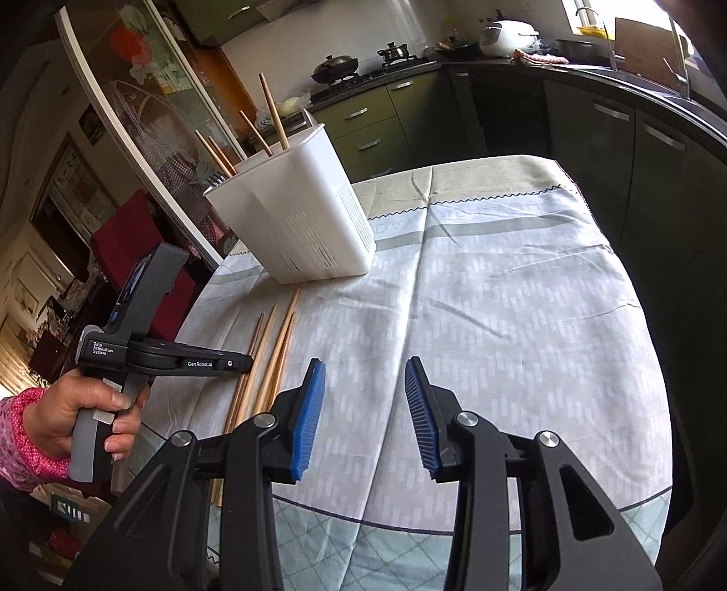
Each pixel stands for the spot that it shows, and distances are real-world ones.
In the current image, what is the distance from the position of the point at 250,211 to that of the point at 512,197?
304 millimetres

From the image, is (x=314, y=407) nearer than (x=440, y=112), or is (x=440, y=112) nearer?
(x=314, y=407)

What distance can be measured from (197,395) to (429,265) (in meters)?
0.313

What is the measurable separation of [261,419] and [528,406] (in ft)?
0.558

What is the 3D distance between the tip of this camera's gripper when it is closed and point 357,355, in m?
0.116

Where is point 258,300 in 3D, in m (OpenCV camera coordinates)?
(-0.139, 0.000, 0.363)

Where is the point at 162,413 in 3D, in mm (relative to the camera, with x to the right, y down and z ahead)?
(-280, 160, 297)

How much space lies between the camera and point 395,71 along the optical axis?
4.092ft

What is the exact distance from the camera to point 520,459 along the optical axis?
0.193 feet

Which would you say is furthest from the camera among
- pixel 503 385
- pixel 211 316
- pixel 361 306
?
pixel 211 316

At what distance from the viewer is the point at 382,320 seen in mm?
255

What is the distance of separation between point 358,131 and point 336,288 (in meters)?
1.540

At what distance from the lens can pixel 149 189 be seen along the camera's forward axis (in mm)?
645

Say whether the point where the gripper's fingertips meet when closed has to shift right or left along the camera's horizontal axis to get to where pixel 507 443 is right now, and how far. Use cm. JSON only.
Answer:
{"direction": "right", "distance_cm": 4.0}

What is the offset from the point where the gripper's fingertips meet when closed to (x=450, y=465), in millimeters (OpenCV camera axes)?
(22, 6, -69)

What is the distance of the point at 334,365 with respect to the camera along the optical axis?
0.247m

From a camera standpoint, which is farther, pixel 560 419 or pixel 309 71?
pixel 309 71

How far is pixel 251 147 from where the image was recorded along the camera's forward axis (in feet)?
4.715

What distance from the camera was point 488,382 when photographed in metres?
0.181

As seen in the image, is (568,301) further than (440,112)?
No

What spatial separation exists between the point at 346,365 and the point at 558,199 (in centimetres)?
30.6

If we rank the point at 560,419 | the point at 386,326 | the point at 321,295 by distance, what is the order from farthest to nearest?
the point at 321,295, the point at 386,326, the point at 560,419

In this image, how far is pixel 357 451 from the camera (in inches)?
7.35

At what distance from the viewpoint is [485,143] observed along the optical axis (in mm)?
1309

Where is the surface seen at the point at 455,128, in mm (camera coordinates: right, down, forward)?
(604, -1101, 1479)

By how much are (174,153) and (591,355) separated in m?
1.238

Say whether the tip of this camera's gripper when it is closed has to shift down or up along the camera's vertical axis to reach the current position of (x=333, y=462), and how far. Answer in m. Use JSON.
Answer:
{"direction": "down", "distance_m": 0.086}
